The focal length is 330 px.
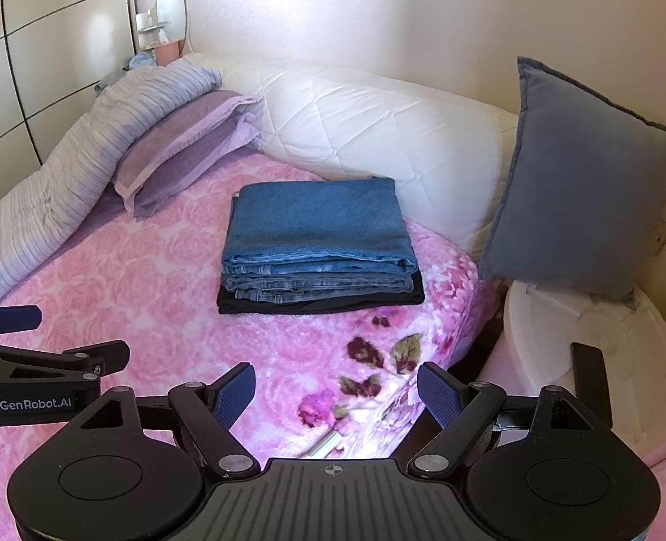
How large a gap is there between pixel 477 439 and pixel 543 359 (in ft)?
1.704

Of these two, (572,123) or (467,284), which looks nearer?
(572,123)

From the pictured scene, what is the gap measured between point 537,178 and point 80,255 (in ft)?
3.302

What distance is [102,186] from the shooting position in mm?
678

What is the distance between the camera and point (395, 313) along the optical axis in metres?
0.536

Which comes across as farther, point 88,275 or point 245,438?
point 88,275

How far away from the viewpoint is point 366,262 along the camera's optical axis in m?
0.509

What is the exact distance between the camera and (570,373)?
0.439 meters

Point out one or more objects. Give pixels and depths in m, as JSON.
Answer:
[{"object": "blue-grey cushion", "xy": [588, 178], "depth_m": 0.420}, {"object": "white round stand", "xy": [558, 322], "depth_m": 0.511}]

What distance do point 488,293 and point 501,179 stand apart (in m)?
0.261

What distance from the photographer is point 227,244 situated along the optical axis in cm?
51.5

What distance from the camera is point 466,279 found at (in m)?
0.597

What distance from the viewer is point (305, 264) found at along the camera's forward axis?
0.507 metres

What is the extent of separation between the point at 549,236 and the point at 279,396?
0.536 m

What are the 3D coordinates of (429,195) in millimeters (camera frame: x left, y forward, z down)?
(-196, 643, -154)

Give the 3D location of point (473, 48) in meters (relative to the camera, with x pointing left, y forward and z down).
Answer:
(-0.332, 0.601, -0.529)

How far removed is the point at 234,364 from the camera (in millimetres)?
480

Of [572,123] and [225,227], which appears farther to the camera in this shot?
[225,227]
